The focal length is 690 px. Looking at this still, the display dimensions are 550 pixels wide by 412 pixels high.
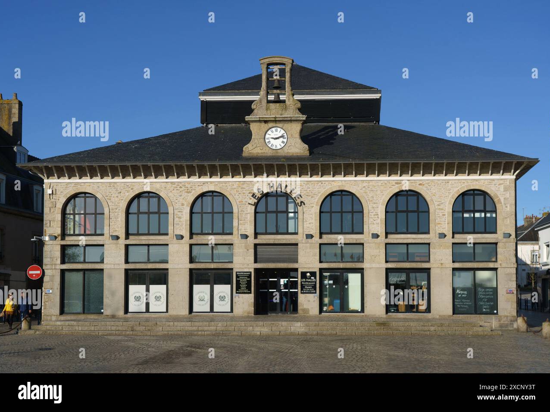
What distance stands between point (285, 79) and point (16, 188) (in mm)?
21303

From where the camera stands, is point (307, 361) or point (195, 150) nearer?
point (307, 361)

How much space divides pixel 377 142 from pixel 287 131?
193 inches

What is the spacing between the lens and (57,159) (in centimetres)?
3537

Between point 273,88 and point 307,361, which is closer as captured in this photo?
point 307,361

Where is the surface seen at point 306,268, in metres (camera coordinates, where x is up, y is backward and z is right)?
(-3.10, -34.03, 1.57)

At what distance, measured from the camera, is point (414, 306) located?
3370 cm

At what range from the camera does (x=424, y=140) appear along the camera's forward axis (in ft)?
118

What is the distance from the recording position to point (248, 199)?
34.5m

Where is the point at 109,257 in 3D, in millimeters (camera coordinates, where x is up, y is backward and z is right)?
(-2600, -34771, -8380)

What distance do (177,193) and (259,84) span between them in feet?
34.1

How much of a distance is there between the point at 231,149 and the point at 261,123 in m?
2.17

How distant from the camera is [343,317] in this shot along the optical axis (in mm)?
32711

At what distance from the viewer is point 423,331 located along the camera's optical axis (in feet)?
93.8

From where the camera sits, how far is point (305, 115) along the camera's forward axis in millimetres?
39589

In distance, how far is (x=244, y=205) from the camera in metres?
34.5

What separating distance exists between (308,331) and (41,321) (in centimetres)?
1459

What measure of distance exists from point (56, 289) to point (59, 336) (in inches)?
261

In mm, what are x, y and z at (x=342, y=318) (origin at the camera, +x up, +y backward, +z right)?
(-5303, -32180, 3188)

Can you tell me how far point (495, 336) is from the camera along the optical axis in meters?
28.1
